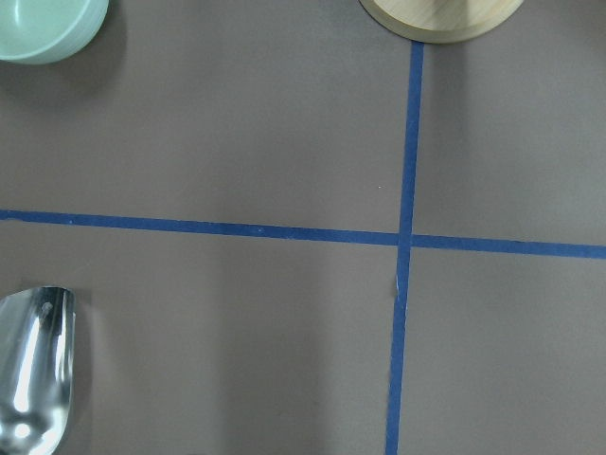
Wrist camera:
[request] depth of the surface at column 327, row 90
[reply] The depth is 35.7 cm.
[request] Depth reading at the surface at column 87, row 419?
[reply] About 38.4 cm from the camera.
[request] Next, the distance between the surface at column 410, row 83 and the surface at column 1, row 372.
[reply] approx 41.5 cm
